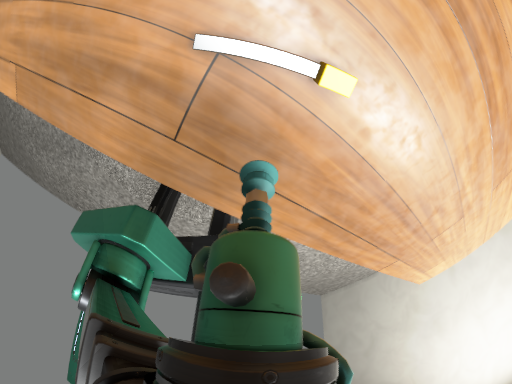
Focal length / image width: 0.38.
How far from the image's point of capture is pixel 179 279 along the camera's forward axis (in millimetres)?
484

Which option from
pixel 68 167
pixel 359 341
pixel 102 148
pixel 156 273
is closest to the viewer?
pixel 102 148

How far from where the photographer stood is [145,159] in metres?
0.285

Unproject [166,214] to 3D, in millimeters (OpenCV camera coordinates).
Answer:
(-422, 106, 853)

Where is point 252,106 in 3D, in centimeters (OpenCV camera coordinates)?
(-0.4, -10.5, 22.5)

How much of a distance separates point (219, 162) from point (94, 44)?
0.879ft

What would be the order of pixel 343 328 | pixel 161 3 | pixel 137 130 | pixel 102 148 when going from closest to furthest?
pixel 161 3
pixel 137 130
pixel 102 148
pixel 343 328

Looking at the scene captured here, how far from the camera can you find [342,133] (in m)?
0.242

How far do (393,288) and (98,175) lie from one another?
422.2 centimetres

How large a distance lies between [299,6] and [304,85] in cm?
9.6

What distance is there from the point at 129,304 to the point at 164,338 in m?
0.148

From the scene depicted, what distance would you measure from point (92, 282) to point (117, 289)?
0.069 m

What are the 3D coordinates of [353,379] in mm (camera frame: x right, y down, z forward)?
(1637, 3149, 1892)

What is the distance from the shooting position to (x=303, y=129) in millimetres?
243

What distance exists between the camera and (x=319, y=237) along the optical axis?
0.421 metres

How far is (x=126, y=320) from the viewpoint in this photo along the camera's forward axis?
143mm

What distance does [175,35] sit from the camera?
158 millimetres

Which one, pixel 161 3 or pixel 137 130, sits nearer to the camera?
pixel 161 3

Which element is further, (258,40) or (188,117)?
(188,117)

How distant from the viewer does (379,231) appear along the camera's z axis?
0.405 metres

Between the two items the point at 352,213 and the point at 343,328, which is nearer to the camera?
the point at 352,213

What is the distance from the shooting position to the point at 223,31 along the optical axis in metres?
0.159

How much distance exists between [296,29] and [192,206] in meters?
1.669
